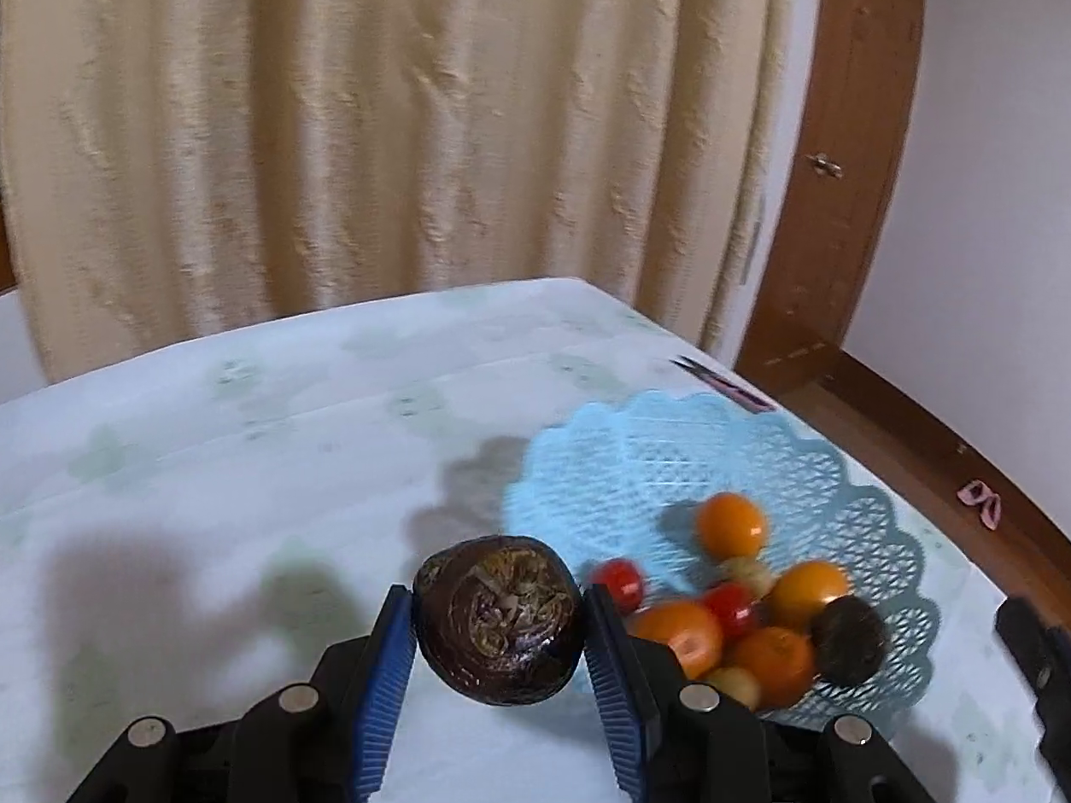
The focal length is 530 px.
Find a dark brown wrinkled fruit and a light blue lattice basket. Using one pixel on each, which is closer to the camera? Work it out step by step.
Dark brown wrinkled fruit: pixel (496, 603), depth ≈ 10.8 cm
Light blue lattice basket: pixel (615, 480), depth ≈ 27.8 cm
Comparison: 10.8 < 27.8
Closer: dark brown wrinkled fruit
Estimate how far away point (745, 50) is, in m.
0.613
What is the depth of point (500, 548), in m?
0.120
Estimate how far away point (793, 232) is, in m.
1.288
